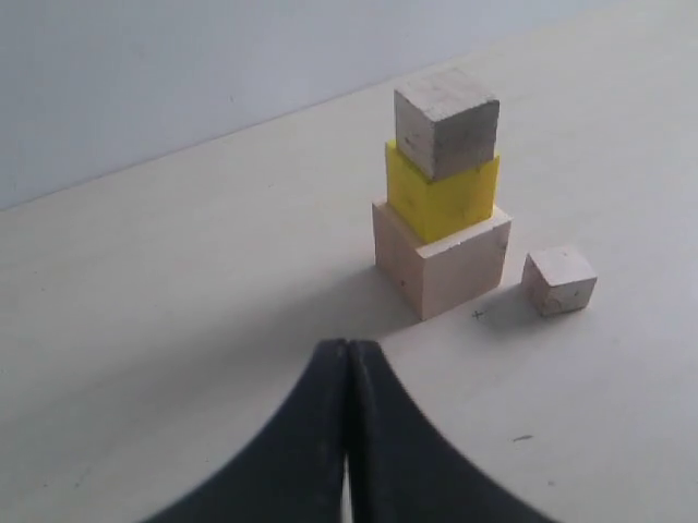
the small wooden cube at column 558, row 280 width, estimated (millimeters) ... 56
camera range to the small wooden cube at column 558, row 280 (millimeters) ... 421
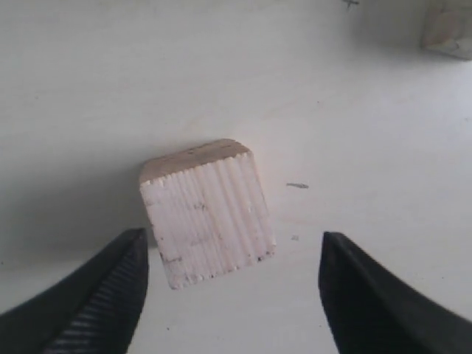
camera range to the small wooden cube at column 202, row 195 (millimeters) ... 149
